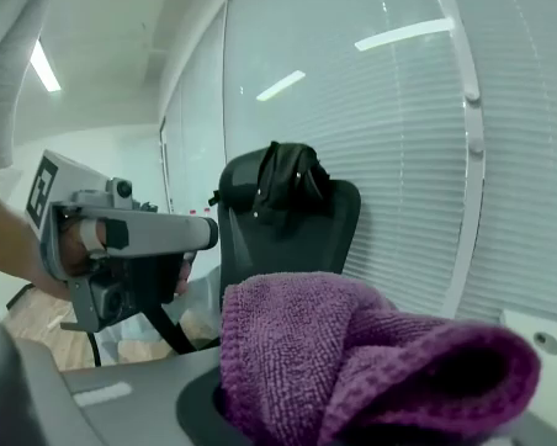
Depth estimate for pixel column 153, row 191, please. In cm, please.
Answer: 343
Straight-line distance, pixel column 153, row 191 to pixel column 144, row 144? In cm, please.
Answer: 94
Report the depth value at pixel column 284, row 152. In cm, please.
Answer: 52
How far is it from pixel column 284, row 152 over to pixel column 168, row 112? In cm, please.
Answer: 299
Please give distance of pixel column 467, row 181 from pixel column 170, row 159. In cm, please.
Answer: 308
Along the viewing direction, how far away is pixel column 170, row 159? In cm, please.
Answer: 251
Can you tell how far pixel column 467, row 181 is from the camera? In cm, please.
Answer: 28
